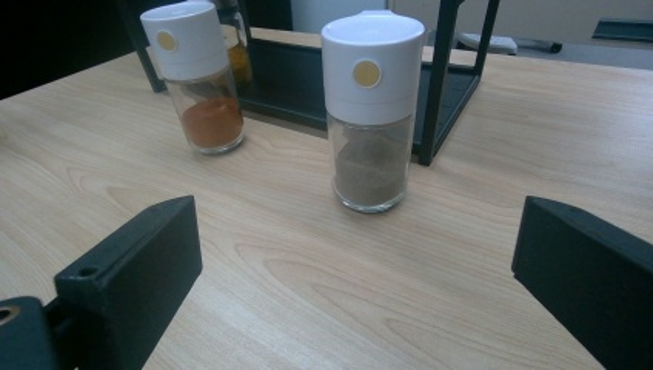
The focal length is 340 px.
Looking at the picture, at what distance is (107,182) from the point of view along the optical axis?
32.1cm

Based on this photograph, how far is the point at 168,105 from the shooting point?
1.479 feet

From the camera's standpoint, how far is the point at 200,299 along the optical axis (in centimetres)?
21.2

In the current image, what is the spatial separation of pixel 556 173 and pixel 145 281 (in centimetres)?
31.8

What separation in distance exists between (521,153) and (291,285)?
242 mm

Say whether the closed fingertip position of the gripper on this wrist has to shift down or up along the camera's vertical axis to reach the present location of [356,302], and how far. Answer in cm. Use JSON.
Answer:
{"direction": "down", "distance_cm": 6.4}

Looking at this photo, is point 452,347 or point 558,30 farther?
point 558,30

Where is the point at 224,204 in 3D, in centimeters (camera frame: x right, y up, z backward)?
(-8.6, -1.6, -28.3)

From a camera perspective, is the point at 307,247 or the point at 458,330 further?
the point at 307,247

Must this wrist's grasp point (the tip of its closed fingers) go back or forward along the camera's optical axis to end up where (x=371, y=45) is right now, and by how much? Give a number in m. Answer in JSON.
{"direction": "forward", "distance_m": 0.062}

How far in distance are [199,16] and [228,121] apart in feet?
0.311

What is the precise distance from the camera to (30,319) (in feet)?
0.166

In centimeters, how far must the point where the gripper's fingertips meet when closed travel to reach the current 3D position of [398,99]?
10.4

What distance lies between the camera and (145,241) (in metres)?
0.069

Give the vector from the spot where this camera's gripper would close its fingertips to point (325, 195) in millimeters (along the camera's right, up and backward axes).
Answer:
(-9, -2, -169)

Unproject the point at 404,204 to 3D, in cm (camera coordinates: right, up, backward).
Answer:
(6.2, -1.5, -26.5)

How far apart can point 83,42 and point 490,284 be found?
1080 millimetres

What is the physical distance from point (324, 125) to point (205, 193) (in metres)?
0.139

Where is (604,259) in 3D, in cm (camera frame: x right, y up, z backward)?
(5.6, -1.5, -6.7)

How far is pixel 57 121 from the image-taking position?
0.436 metres

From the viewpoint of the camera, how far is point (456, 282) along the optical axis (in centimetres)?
20.7

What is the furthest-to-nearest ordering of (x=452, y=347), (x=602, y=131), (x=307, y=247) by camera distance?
(x=602, y=131), (x=307, y=247), (x=452, y=347)

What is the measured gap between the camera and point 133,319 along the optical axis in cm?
6.4

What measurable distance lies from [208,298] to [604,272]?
0.204 m

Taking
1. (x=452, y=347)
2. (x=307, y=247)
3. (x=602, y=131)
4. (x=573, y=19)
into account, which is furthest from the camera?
(x=573, y=19)

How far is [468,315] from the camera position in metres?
0.191

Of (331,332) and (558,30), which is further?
(558,30)
